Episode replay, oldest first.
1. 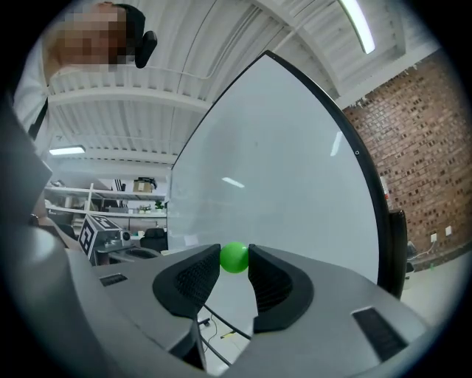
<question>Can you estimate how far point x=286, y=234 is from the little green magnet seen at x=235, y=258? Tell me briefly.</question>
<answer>roughly 13.1 centimetres</answer>
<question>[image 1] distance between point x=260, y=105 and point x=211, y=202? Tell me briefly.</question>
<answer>~34.3 centimetres</answer>
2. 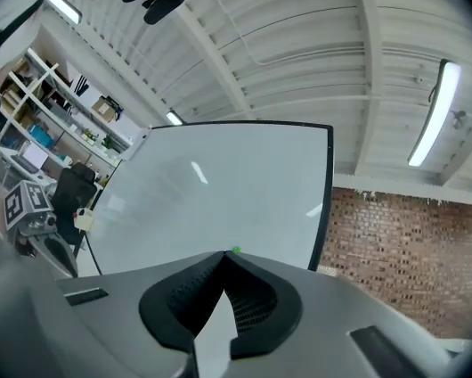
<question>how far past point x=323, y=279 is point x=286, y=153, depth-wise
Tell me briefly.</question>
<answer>Around 37.5 centimetres, I think.</answer>
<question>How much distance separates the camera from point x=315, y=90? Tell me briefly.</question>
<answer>123.1 centimetres.</answer>
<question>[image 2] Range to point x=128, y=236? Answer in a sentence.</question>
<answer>The depth is 47.3 centimetres.</answer>
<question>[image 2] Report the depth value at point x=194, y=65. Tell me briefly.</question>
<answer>Roughly 142.5 centimetres.</answer>
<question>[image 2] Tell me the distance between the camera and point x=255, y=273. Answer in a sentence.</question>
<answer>I'd estimate 7.6 centimetres.</answer>
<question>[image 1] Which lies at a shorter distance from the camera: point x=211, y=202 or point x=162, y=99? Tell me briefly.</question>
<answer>Closer: point x=211, y=202</answer>
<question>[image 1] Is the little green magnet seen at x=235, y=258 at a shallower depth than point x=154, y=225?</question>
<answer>yes</answer>
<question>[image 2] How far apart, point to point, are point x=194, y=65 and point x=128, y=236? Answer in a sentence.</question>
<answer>My estimate is 218.5 centimetres.</answer>
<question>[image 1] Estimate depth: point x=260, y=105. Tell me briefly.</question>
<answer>26.9 centimetres, roughly.</answer>
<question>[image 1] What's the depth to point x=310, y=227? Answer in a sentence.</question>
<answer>It's 15.7 centimetres away.</answer>
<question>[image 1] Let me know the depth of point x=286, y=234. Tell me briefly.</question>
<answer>Depth: 18.7 centimetres.</answer>
